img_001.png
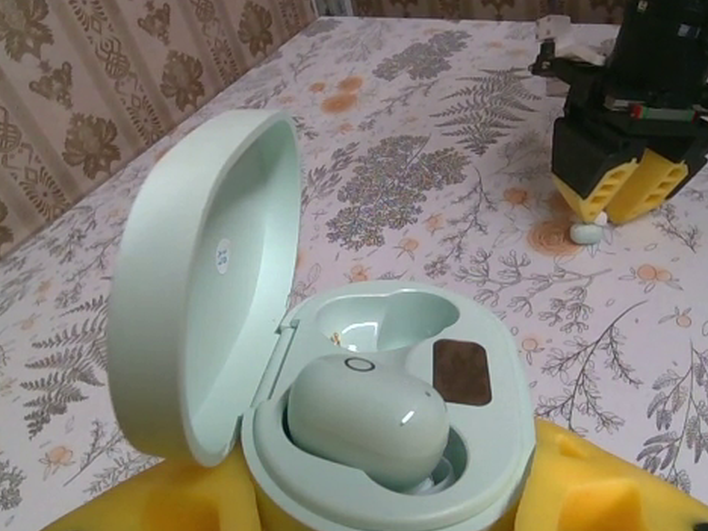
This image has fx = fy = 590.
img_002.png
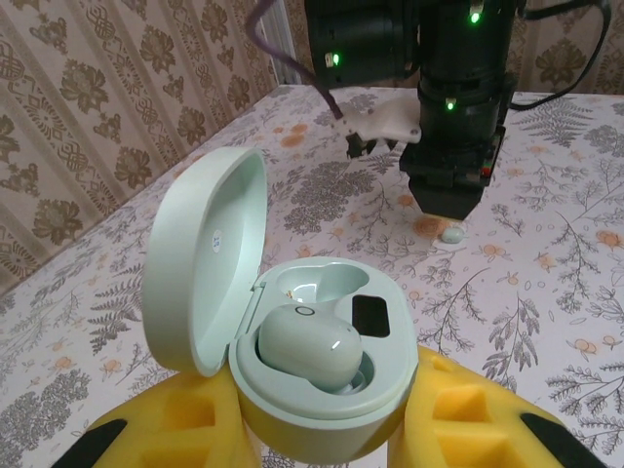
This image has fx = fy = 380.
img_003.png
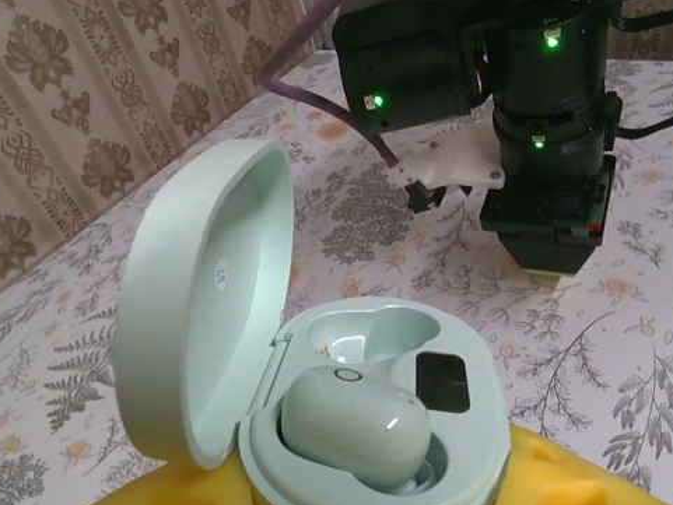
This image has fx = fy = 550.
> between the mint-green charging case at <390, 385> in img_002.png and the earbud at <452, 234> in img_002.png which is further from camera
the earbud
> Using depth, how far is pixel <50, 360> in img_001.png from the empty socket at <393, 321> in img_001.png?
39.6 cm
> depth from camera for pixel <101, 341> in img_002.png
38.7 cm
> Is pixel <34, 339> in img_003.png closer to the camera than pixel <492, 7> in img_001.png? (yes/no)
yes
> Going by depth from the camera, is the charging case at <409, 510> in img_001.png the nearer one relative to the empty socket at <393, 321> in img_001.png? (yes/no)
yes
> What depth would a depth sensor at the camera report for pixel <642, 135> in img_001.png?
33.1 cm
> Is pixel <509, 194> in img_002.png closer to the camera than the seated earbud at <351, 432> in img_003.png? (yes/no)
no
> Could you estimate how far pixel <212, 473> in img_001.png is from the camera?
7.6 cm
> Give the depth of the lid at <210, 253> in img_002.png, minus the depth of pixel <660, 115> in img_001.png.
-23.6 cm
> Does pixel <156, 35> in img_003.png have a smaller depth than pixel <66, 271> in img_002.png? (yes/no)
no
